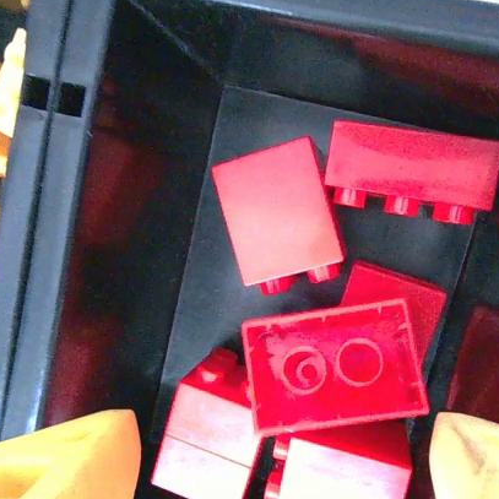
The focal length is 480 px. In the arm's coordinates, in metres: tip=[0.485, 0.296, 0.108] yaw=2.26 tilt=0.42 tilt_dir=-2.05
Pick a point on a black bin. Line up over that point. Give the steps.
Black bin: pixel (85, 276)
Going straight down, the gripper lands at: (312, 367)
Error right in the image ≈ -0.054 m
Error up in the image ≈ 0.027 m
Image right, in the arm's axes = (cos(yaw), sin(yaw)) = (cos(2.26), sin(2.26)) = (-0.636, 0.772)
Image up, in the arm's axes = (-sin(yaw), cos(yaw)) = (-0.772, -0.636)
Move = error right × image right + error up × image up = -0.054 × (-0.636, 0.772) + 0.027 × (-0.772, -0.636) = (0.013, -0.059) m
Goal = tip + move = (0.485, 0.296) + (0.013, -0.059) = (0.498, 0.237) m
Distance to move = √(0.013² + (-0.059)²) = 0.060 m
Lined up already (within 0.02 m)? 0.060 ≥ 0.02, so no
